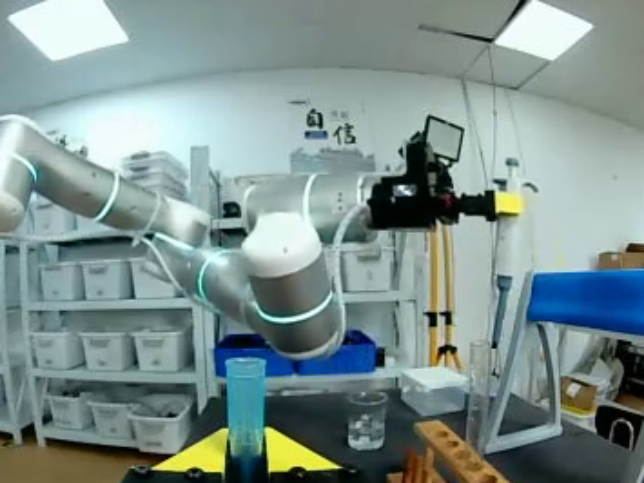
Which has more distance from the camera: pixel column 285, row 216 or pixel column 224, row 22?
That's pixel column 224, row 22.
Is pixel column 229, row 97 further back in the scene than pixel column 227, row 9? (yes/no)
Yes
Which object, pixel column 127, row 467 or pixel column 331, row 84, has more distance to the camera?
Pixel column 331, row 84, I'd say.
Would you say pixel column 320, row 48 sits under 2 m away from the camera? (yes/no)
No
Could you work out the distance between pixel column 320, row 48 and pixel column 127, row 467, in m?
I get 2.96 m.
